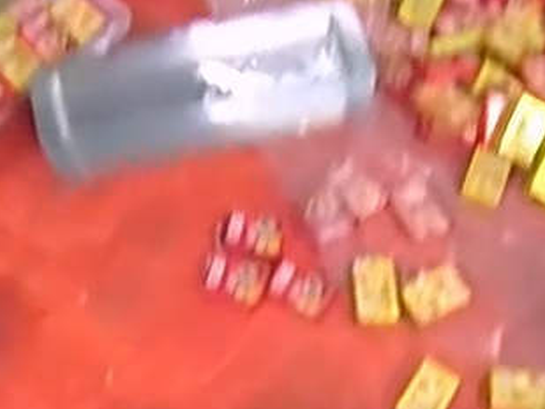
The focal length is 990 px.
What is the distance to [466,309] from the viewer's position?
1.342ft

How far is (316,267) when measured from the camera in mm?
414

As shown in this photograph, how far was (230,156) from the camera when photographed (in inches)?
16.93

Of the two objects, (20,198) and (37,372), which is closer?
(37,372)

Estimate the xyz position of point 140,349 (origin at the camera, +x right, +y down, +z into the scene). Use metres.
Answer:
(-0.054, 0.059, 0.399)

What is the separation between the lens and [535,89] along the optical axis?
0.450m

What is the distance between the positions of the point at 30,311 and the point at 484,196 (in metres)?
0.198

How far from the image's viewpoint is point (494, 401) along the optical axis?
0.390 meters

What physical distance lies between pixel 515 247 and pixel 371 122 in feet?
0.270

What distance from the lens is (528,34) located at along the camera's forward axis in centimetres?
45.3

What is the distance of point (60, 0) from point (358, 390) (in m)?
0.212

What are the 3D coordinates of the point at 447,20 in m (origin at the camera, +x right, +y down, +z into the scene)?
(0.082, -0.087, 0.469)

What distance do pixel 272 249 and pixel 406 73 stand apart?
10.7cm

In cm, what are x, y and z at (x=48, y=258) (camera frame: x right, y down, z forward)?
(-9.5, 2.3, 41.4)

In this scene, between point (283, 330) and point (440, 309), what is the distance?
0.064m

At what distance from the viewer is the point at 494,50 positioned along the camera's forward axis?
449 mm

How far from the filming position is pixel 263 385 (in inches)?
15.62

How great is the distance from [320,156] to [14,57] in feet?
0.457

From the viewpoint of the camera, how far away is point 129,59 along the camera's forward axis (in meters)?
0.425
